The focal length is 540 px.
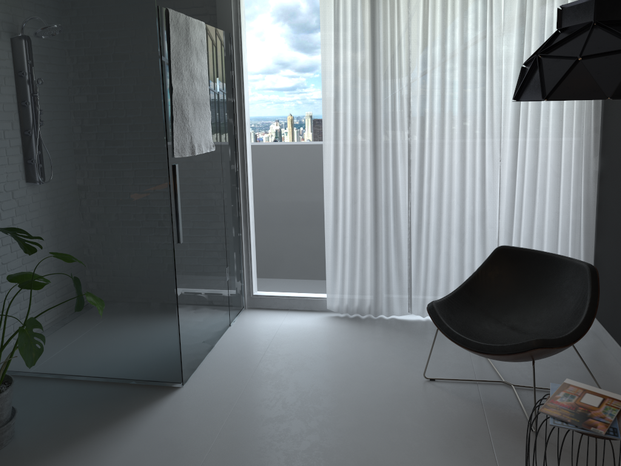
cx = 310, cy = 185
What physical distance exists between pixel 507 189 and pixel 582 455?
69.6 inches

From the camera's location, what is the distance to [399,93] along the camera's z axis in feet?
12.1

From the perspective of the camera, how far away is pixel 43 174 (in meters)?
3.01

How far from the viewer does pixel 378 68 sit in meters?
3.72

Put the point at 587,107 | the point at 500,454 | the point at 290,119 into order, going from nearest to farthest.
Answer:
the point at 500,454 → the point at 587,107 → the point at 290,119

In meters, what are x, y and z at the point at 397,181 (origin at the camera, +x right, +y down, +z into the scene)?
(0.62, -0.03, 3.80)

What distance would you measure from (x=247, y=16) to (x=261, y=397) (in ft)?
8.56

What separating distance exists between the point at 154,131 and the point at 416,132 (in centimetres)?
182

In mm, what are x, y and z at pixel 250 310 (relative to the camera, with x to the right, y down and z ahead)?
(-466, 976, 4178)

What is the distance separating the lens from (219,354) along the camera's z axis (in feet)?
11.3

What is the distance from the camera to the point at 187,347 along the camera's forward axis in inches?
123

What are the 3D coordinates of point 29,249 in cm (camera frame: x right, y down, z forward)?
(-141, 32, 268)

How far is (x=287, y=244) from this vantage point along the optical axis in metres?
4.15

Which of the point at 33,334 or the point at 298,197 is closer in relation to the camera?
the point at 33,334

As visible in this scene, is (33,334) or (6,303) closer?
(33,334)

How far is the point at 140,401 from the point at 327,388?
1.02m

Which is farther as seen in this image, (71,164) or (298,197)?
(298,197)

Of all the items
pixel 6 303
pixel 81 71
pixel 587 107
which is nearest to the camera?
pixel 81 71

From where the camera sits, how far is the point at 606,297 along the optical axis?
3.41 meters

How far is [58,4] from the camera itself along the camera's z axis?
285cm

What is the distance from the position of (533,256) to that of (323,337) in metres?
1.46

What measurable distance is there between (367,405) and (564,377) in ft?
3.85

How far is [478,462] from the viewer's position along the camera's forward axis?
2.36 meters
